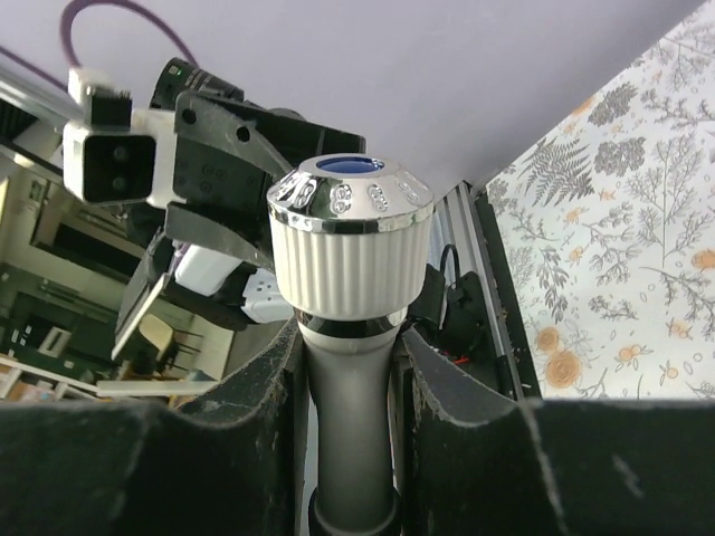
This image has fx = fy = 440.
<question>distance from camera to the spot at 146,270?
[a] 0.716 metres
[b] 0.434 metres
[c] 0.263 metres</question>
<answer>a</answer>
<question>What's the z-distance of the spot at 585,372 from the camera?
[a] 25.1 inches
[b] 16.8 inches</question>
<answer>b</answer>
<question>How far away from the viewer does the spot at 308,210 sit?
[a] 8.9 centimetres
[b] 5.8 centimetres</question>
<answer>a</answer>
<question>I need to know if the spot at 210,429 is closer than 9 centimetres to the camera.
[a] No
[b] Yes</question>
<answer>b</answer>
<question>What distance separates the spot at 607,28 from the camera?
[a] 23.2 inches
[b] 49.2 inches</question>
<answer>a</answer>
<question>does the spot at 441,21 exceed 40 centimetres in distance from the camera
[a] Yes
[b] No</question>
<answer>a</answer>
